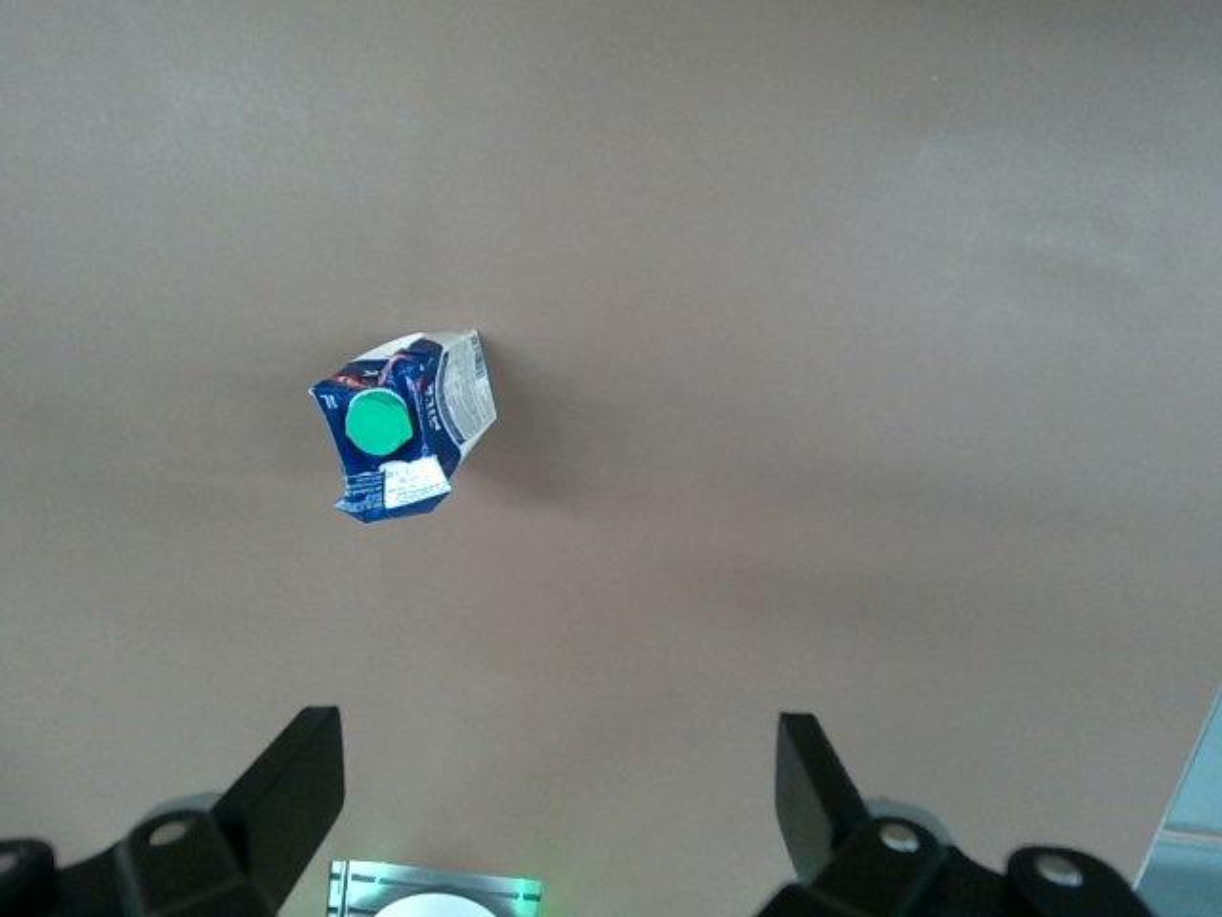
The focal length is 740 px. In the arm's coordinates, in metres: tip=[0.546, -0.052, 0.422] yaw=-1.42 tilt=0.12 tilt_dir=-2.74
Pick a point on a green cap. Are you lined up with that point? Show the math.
Green cap: at (379, 421)
Spot straight below the gripper: (579, 413)
Gap right in the image ≈ -0.099 m
Gap up in the image ≈ 0.031 m
Image right, in the arm's axes = (cos(yaw), sin(yaw)) = (cos(-1.42), sin(-1.42)) = (0.150, -0.989)
Image up, in the arm's axes = (-sin(yaw), cos(yaw)) = (0.989, 0.150)
Move = gap right × image right + gap up × image up = -0.099 × (0.150, -0.989) + 0.031 × (0.989, 0.150) = (0.016, 0.103) m
Target = tip + move = (0.546, -0.052) + (0.016, 0.103) = (0.562, 0.051) m
Length of the move = √(0.016² + 0.103²) = 0.104 m
Lined up (within 0.02 m)? 0.104 ≥ 0.02, so no
